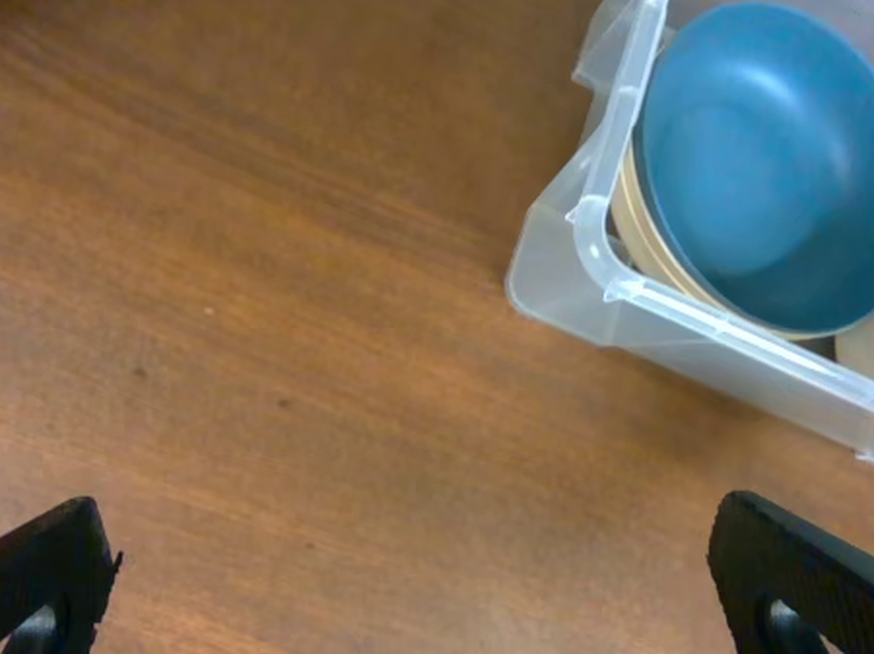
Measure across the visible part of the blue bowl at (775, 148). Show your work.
Actual size ≈ 19.9 cm
Opposite edges: (702, 16), (855, 323)
Size in the image = √((855 − 702)² + (323 − 16)²) = 343 px
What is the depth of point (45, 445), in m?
0.311
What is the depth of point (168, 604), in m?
0.311
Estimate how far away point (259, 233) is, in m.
0.358
